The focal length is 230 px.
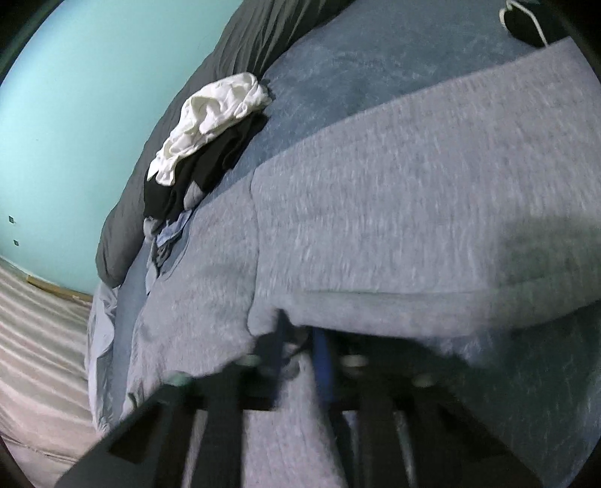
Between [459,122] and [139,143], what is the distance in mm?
1202

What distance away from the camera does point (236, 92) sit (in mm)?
377

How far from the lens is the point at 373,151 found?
13.8 centimetres

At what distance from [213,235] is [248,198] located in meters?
0.07

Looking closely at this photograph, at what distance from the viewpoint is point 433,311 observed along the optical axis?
0.279 feet

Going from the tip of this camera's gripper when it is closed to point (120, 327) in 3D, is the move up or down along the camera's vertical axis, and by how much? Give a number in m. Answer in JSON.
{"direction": "down", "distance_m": 0.284}

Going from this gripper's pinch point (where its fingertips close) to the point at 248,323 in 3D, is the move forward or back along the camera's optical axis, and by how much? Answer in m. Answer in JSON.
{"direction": "forward", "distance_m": 0.044}

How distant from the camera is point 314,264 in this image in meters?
0.15

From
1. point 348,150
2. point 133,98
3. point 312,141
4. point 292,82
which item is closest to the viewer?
point 348,150

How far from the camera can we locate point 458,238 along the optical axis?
3.51 inches

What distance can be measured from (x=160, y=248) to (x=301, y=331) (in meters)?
0.48

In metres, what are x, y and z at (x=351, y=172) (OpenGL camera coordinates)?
(0.036, 0.057, -0.147)

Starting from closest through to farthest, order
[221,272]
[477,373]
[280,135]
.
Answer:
[477,373], [221,272], [280,135]

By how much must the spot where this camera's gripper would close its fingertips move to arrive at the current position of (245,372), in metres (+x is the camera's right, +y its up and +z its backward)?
(-0.021, -0.007, 0.052)

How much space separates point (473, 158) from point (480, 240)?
4.7 centimetres

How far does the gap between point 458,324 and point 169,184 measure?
498 mm

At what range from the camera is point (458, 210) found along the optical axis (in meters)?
0.09

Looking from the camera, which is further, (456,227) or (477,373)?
(456,227)

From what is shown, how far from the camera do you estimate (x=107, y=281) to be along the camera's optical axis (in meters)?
0.99

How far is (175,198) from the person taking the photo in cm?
42.5

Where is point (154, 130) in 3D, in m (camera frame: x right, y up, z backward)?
(-0.567, 0.495, -0.672)

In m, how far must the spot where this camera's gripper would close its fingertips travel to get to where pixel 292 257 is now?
0.05

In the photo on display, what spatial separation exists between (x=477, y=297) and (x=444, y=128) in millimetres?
101

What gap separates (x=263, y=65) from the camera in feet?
1.51

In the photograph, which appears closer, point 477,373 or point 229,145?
point 477,373

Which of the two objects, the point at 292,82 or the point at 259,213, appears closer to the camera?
the point at 259,213

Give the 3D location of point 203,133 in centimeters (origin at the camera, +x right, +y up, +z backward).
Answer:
(-18.9, 24.3, -37.9)
